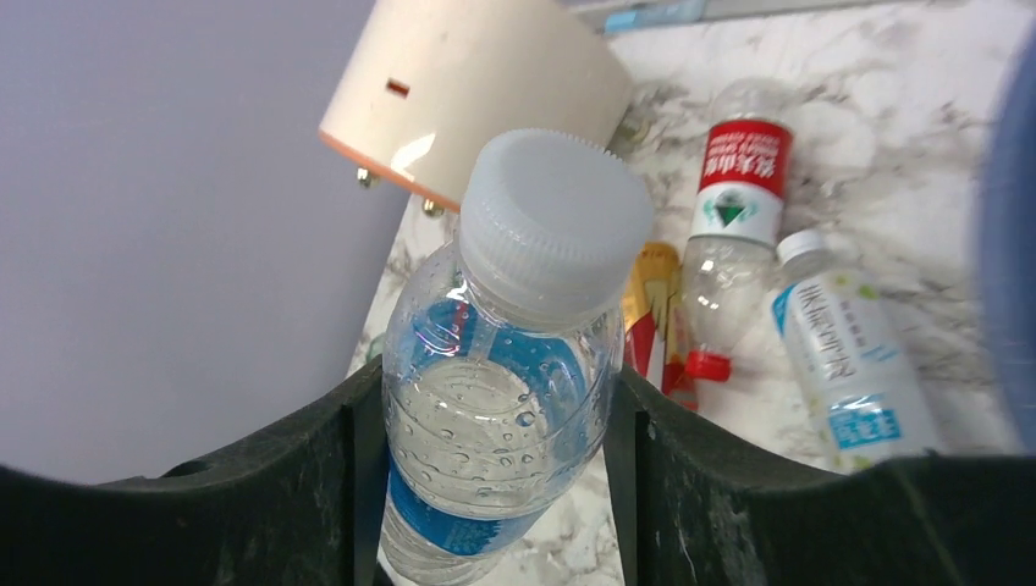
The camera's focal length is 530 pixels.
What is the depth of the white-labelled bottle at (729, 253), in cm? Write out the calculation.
True span ≈ 22.2 cm
Opposite edges: (707, 378), (760, 79)
Apparent span = √((760 − 707)² + (378 − 79)²) = 304 px
Depth = focal length × true span ÷ apparent span = 530 × 22.2 ÷ 304 = 38.7 cm
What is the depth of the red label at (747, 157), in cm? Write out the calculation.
True span ≈ 5.7 cm
Opposite edges: (706, 151), (787, 163)
Apparent span = √((787 − 706)² + (163 − 151)²) = 82 px
Depth = focal length × true span ÷ apparent span = 530 × 5.7 ÷ 82 = 36.8 cm
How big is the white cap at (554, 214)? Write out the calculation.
True span ≈ 3.4 cm
Opposite edges: (510, 308), (587, 144)
Apparent span = √((587 − 510)² + (308 − 144)²) = 181 px
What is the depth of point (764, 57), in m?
0.453
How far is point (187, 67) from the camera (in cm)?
64.5
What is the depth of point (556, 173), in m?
0.095
